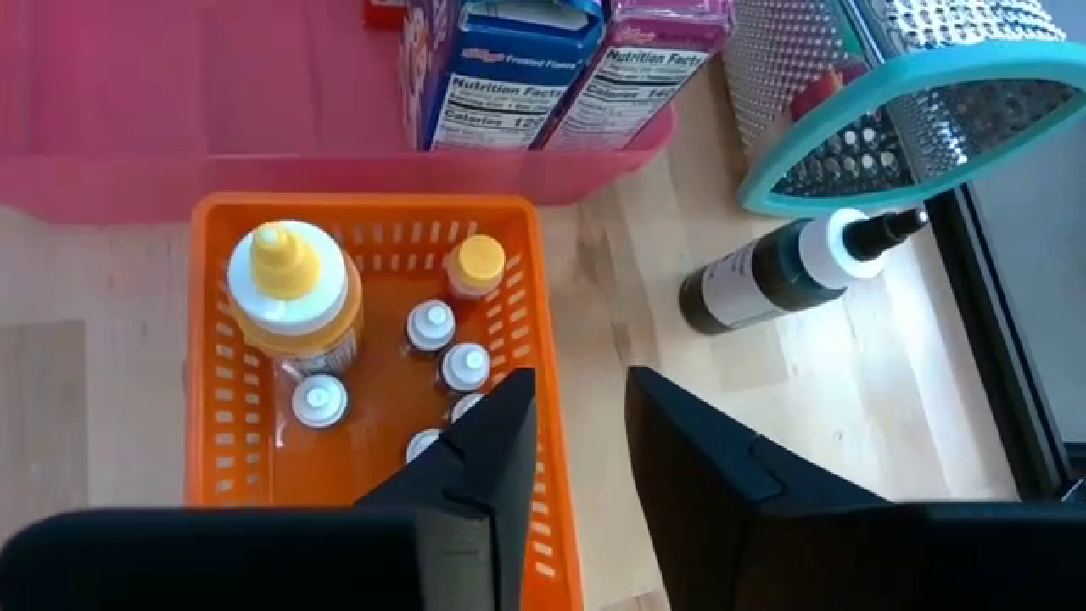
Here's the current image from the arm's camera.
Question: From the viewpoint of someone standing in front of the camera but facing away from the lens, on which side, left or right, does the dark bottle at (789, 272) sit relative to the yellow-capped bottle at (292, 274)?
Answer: right

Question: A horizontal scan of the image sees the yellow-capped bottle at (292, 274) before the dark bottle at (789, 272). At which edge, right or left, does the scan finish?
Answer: right

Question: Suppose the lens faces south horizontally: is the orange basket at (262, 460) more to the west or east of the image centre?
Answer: east

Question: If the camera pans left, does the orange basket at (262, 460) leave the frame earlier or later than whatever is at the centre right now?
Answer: later

